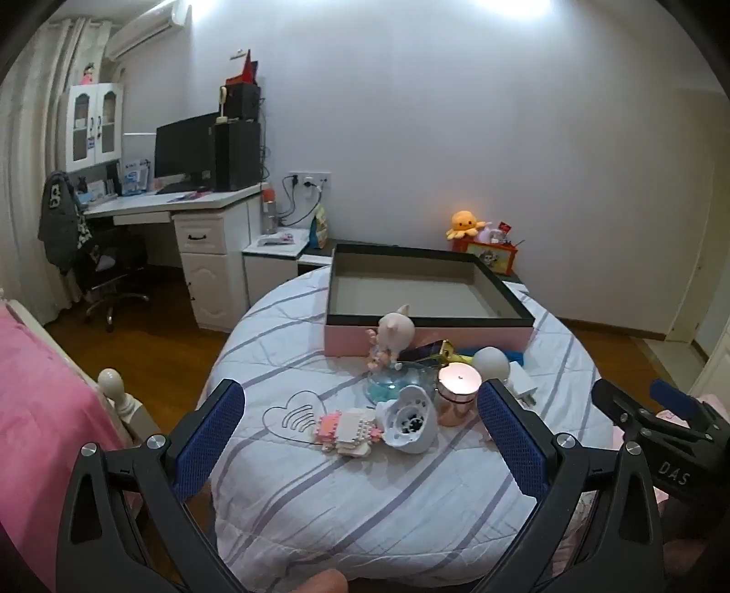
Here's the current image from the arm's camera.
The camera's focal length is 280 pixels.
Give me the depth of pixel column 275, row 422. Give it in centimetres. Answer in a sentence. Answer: Pixel column 275, row 422 has a depth from the camera of 23.9 cm.
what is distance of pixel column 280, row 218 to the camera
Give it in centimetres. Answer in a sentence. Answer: From the lens, pixel column 280, row 218 is about 157.6 cm away.
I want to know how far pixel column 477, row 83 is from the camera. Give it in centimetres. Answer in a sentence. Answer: Pixel column 477, row 83 appears at a camera distance of 106.9 cm.
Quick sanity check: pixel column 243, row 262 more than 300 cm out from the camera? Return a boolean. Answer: False
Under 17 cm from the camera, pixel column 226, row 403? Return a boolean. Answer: True
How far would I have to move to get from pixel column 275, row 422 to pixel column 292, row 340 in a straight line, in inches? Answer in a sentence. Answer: Taking depth into account, pixel column 275, row 422 and pixel column 292, row 340 are 4.8 in apart.
